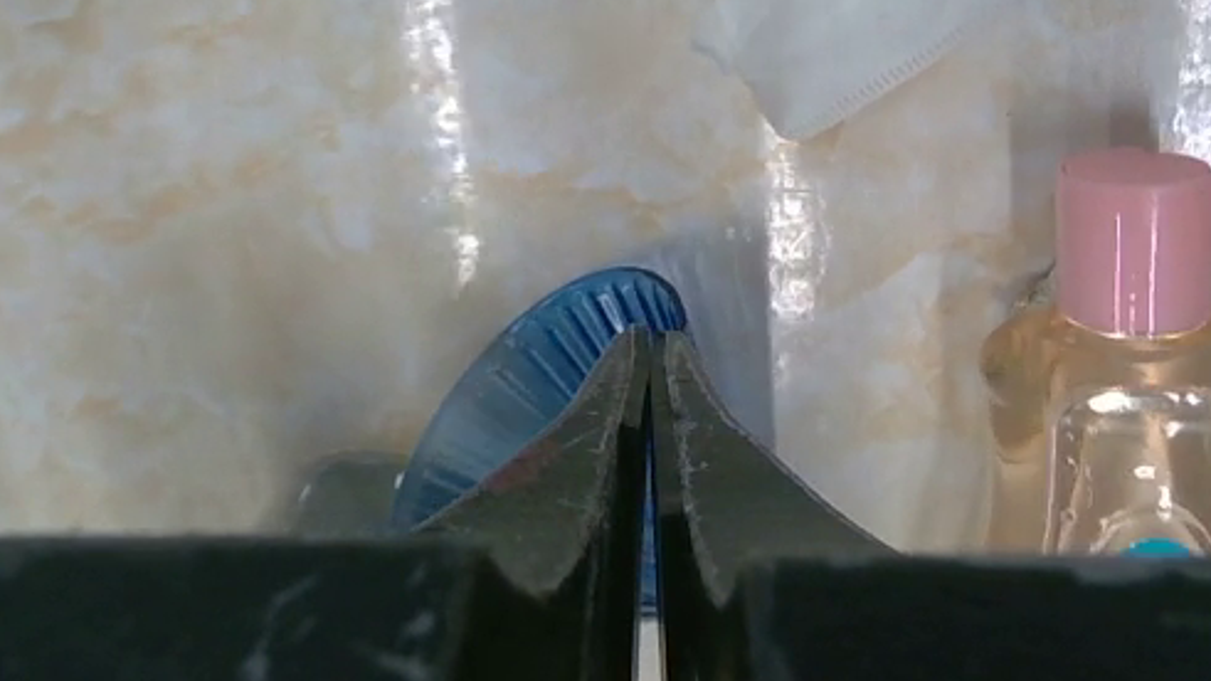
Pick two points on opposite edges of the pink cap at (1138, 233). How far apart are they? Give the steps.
Real span: about 3.7 cm
Endpoints: (1138, 149), (1138, 334)
Apparent span = 334 - 149 = 185 px
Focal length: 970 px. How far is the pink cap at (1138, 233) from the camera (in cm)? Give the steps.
Distance from the camera = focal length * real span / apparent span = 970 * 3.7 / 185 = 19.4 cm
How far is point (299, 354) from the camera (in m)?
0.292
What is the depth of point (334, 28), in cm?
25.6
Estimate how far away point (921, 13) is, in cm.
21.8
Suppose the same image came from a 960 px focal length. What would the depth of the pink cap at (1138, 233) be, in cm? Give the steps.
Distance from the camera = focal length * real span / apparent span = 960 * 3.7 / 185 = 19.2 cm
